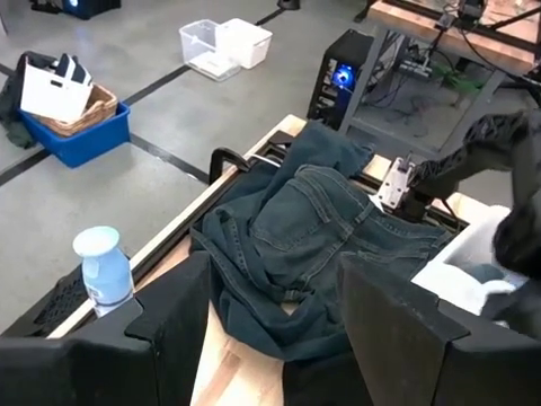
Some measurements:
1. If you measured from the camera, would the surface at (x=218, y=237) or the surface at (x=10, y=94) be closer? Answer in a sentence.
Comparing how far the surface at (x=218, y=237) and the surface at (x=10, y=94) are from the camera, the nearer is the surface at (x=218, y=237).
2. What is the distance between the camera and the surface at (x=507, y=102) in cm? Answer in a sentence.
The image puts the surface at (x=507, y=102) at a depth of 284 centimetres.
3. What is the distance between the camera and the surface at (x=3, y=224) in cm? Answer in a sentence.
From where the picture was taken, the surface at (x=3, y=224) is about 171 centimetres away.
